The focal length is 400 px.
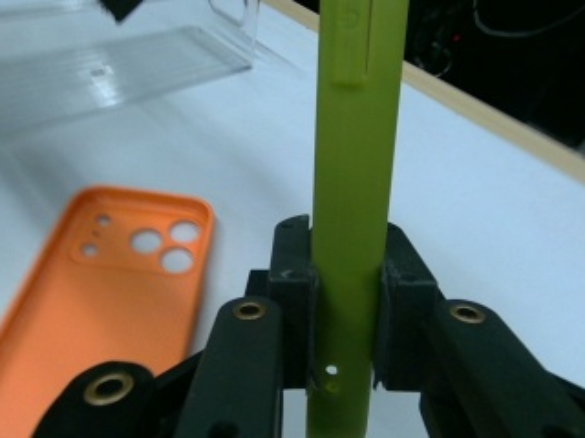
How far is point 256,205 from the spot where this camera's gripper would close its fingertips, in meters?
0.138

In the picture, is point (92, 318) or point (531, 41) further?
point (531, 41)

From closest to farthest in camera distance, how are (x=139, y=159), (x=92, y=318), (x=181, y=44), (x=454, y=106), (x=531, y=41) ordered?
(x=92, y=318)
(x=139, y=159)
(x=181, y=44)
(x=454, y=106)
(x=531, y=41)

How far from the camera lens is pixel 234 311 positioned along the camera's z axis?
7.0cm

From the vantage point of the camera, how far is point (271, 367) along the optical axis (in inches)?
2.18

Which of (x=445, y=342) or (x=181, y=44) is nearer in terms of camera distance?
(x=445, y=342)

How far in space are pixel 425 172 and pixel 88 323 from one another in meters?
0.240

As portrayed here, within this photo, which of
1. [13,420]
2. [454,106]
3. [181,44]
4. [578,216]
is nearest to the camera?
[13,420]

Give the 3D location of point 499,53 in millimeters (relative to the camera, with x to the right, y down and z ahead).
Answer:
(766, -611, 1451)

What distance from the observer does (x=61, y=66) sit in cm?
31.4

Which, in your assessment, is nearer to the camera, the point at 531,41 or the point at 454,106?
the point at 454,106

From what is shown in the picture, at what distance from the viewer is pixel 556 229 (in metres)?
0.276

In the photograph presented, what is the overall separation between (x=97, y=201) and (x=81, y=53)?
18.4 centimetres

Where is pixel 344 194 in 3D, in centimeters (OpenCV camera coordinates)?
(1.0, -0.5, 7.6)

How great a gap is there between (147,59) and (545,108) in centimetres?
155.6

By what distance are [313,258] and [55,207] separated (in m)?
0.194

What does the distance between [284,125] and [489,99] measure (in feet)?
5.008

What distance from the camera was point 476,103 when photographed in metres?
0.445

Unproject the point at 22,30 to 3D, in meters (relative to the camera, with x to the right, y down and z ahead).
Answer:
(-0.234, -0.164, 0.344)

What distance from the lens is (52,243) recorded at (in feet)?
0.633

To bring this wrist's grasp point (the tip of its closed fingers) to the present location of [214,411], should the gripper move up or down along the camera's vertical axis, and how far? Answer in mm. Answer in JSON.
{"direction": "down", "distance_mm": 17}

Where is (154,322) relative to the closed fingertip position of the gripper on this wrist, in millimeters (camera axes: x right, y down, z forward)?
(-72, 40, 68)

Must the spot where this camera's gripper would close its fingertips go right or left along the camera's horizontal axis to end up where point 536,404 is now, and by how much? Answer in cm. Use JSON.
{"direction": "right", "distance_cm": 2.0}

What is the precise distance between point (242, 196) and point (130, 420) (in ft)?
0.666

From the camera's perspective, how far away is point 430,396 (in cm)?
7.1

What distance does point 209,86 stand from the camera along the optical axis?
33.0 centimetres

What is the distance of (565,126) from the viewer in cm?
143.3
